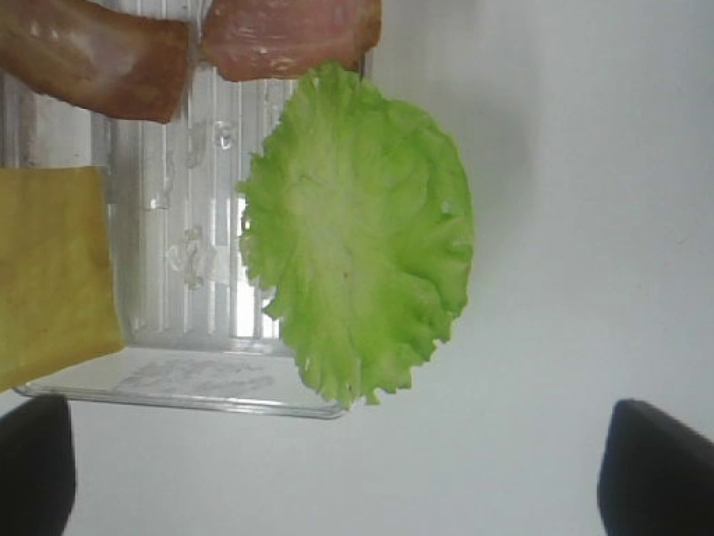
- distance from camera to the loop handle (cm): Loop handle not visible
- lettuce pixel: (361, 231)
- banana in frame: 0
- line length the surface at (428, 110) to the surface at (151, 256) (cm): 13.2
- distance camera to the surface at (487, 309) (cm): 28.2
- bacon strip in frame: 1
